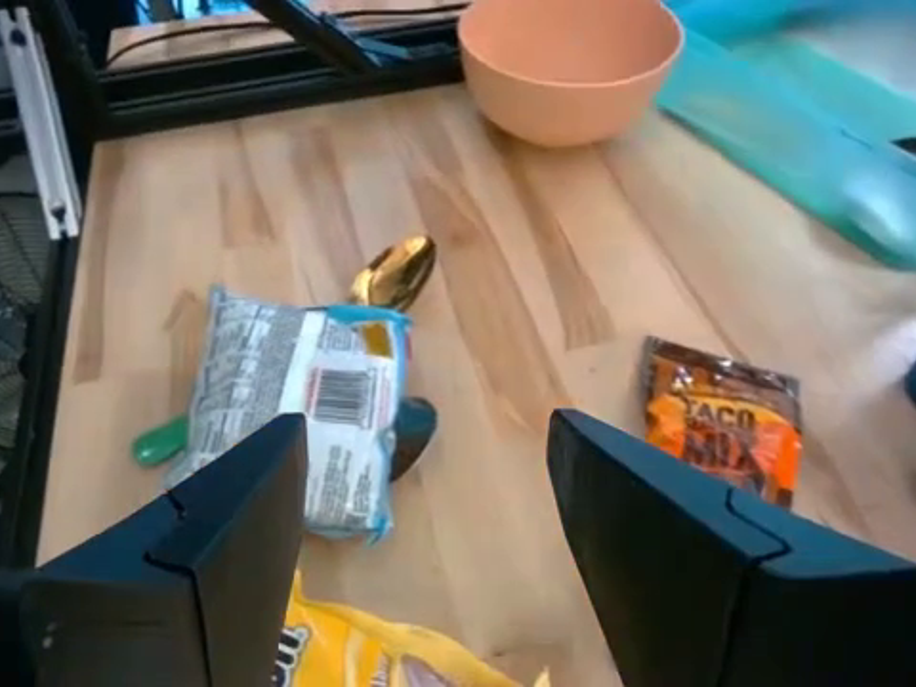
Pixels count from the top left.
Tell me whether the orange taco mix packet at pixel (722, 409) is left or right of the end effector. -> right
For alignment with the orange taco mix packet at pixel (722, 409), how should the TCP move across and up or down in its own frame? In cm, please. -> right: 15.7 cm and down: 8.5 cm
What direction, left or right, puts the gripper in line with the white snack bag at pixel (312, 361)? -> left
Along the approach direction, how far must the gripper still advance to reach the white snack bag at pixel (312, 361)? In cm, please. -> 17.2 cm
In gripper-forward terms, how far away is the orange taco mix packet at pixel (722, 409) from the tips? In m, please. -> 0.179 m
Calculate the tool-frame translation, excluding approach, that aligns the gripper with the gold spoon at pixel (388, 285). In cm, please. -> left: 0.8 cm and down: 4.1 cm
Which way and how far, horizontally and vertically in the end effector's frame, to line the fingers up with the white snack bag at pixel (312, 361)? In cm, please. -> left: 4.4 cm and down: 5.6 cm
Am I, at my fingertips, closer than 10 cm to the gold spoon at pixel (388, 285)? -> no
